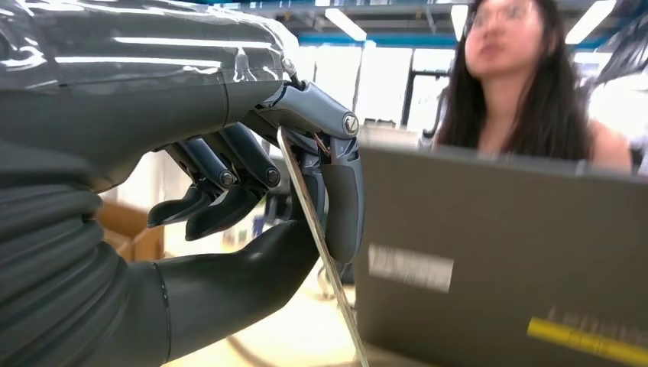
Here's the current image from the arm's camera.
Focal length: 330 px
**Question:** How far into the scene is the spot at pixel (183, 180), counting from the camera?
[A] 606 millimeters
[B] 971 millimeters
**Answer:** [A] 606 millimeters

